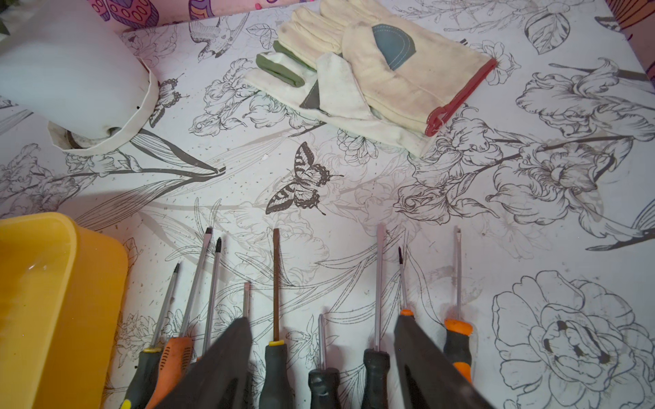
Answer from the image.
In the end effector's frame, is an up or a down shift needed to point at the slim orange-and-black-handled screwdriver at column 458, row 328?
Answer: down
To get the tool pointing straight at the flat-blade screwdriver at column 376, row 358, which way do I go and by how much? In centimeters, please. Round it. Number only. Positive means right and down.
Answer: 4, 9
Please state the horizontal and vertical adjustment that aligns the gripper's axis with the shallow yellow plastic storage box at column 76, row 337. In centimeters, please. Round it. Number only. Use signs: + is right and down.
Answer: -21, 9
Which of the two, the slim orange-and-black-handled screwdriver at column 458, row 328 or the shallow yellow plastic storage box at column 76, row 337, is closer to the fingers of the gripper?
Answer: slim orange-and-black-handled screwdriver
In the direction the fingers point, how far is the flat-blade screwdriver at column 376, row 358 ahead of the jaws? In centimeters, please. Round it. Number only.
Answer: 5
